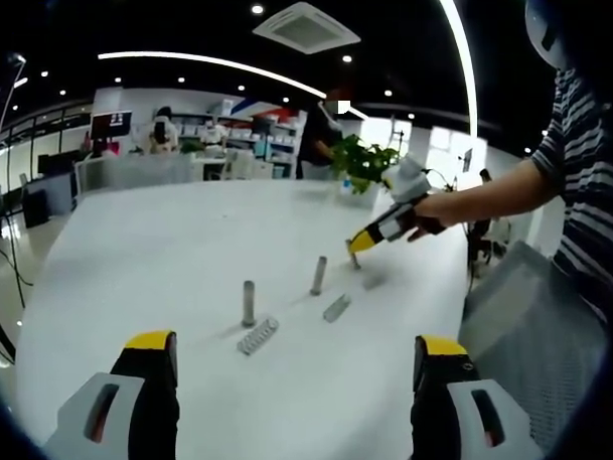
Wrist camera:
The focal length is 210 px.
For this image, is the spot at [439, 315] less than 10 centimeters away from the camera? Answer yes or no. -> No
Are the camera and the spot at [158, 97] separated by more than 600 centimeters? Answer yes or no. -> No
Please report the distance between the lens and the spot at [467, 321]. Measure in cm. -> 30.7
